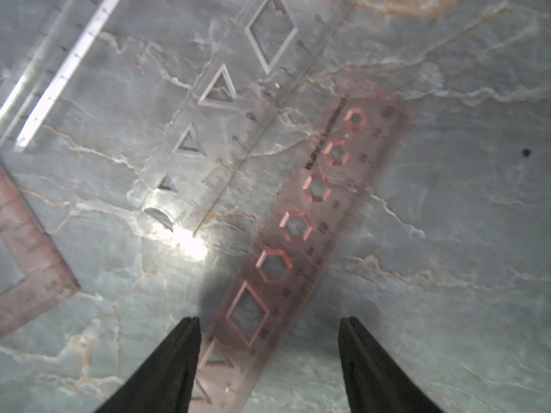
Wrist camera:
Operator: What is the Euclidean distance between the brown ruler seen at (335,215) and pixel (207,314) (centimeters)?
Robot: About 6.8 centimetres, straight-line.
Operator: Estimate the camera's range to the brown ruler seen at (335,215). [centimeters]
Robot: Looks like 9.5 centimetres.
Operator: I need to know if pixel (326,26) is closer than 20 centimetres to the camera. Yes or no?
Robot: yes
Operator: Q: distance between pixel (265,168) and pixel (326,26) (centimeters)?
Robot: Roughly 5.3 centimetres in a straight line.
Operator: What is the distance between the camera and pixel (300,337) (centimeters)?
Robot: It's about 10.3 centimetres away.
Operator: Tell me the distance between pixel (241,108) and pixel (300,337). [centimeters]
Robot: My estimate is 9.3 centimetres.
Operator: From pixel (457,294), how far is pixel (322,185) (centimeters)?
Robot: 7.2 centimetres or so.
